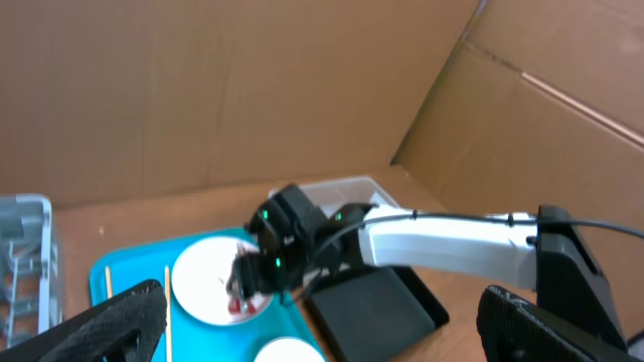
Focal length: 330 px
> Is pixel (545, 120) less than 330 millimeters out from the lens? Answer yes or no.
No.
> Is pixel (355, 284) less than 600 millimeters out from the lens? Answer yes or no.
No.
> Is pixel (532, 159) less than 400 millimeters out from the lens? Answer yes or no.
No.
